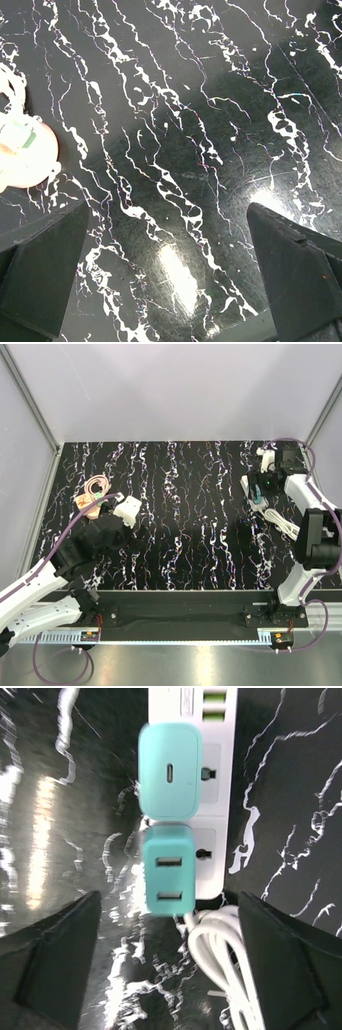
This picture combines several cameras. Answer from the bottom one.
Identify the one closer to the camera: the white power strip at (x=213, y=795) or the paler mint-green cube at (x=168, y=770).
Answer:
The paler mint-green cube
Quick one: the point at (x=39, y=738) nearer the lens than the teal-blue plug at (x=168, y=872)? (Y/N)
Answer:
N
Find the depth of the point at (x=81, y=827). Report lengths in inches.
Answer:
Roughly 8.1 in
